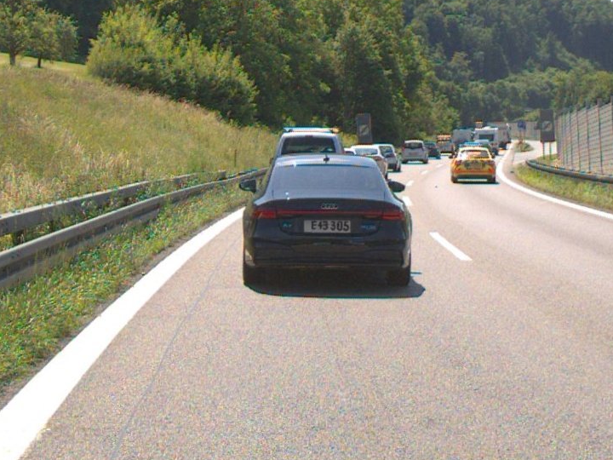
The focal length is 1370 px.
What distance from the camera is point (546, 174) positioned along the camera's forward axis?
5381cm

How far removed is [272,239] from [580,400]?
615 centimetres

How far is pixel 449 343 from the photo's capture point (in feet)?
35.5

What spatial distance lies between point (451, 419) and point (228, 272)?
9.16 m

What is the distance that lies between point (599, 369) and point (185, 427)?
349 cm

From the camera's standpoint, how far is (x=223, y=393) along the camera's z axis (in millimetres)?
8637

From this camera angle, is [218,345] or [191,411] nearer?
[191,411]

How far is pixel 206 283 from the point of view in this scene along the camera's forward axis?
15524mm

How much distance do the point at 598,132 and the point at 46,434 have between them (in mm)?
47929

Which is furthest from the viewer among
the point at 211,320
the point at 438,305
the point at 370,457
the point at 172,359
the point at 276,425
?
the point at 438,305

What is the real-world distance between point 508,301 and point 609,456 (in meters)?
6.94

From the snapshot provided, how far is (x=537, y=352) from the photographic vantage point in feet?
35.0

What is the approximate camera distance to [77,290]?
11.4 metres

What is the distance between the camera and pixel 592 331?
38.7 ft

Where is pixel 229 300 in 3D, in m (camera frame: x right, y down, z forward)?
(-0.78, 0.67, 13.91)

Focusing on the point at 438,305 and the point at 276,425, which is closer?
the point at 276,425

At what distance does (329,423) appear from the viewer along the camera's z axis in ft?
25.5

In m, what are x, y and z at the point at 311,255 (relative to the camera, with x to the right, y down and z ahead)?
(0.04, 0.26, 14.19)

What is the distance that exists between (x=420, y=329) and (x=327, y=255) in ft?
8.37

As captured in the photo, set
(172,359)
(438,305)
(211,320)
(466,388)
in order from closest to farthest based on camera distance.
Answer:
(466,388), (172,359), (211,320), (438,305)

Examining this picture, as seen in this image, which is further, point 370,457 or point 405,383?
point 405,383

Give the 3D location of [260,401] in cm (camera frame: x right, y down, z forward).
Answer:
(-28, 99, 842)

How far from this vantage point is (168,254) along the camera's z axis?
19333 millimetres
